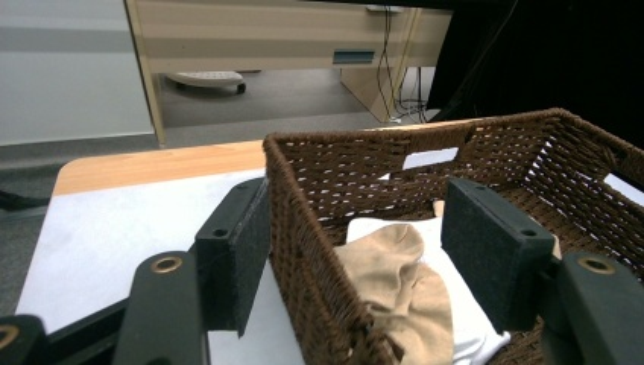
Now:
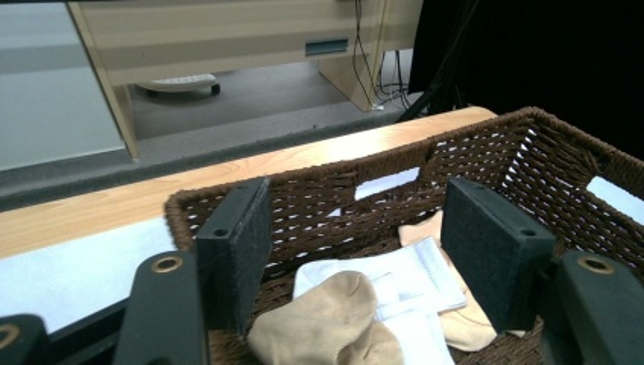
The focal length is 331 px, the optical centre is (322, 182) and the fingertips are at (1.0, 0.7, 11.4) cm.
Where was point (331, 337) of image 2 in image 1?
[391, 259]
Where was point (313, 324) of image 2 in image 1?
[373, 253]
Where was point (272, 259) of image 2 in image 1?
[327, 212]
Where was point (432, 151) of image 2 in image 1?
[470, 134]
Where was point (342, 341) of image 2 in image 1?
[401, 261]
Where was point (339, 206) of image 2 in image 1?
[389, 171]
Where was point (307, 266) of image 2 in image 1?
[357, 221]
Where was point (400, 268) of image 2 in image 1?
[437, 230]
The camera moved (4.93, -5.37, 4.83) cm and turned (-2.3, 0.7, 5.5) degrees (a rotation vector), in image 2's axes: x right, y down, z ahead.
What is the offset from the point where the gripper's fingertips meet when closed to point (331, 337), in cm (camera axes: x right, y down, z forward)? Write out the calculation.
Same point in image 1: (391, 259)
Lens distortion: small
Corrected for the turn = (391, 259) rotated by (2.3, -0.7, -5.5) degrees = (393, 238)
Disparity in y = 238 − 337 = -99 px
Pixels from centre = 238 − 182 = 56 px
Depth = (focal length × move down − pixels from centre × move ahead) ÷ disparity = (331 × (-5.37) − 56 × 4.83) ÷ (-99) = (-1777.47 − 270.48) ÷ (-99) = -2047.95 ÷ (-99) = 20.7 cm
Right of the camera = (x − centre x) × depth ÷ focal length = (331 − 322) × 20.7 ÷ 331 = 0.6 cm
Down from the camera = (y − centre y) × depth ÷ focal length = (337 − 182) × 20.7 ÷ 331 = 9.7 cm
From the fingertips = (right, down, depth) − fingertips = (0.6, 9.7, 20.7) − (1.0, 0.7, 11.4) = (-0.4, 9.0, 9.3) cm
Would the fingertips close on that exact spot? no
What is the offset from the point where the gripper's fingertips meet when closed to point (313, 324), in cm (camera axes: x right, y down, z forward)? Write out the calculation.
Same point in image 1: (373, 253)
Lens distortion: small
Corrected for the turn = (373, 253) rotated by (2.3, -0.7, -5.5) degrees = (374, 234)
Disparity in y = 234 − 324 = -90 px
Pixels from centre = 234 − 182 = 52 px
Depth = (focal length × move down − pixels from centre × move ahead) ÷ disparity = (331 × (-5.37) − 52 × 4.83) ÷ (-90) = (-1777.47 − 251.16) ÷ (-90) = -2028.63 ÷ (-90) = 22.5 cm
Right of the camera = (x − centre x) × depth ÷ focal length = (313 − 322) × 22.5 ÷ 331 = -0.6 cm
Down from the camera = (y − centre y) × depth ÷ focal length = (324 − 182) × 22.5 ÷ 331 = 9.7 cm
From the fingertips = (right, down, depth) − fingertips = (-0.6, 9.7, 22.5) − (1.0, 0.7, 11.4) = (-1.6, 9.0, 11.1) cm
Would the fingertips close on that exact spot? no
